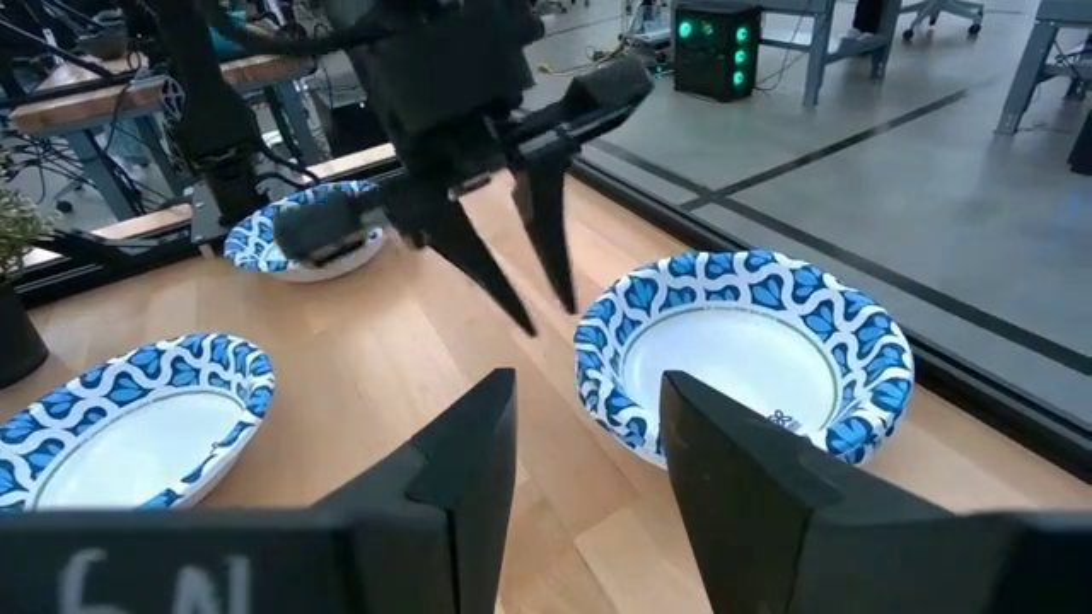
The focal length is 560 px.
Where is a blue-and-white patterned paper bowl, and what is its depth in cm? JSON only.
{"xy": [741, 318], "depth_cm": 38.7}
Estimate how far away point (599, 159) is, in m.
2.844
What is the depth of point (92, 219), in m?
2.661
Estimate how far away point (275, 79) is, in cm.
176.8
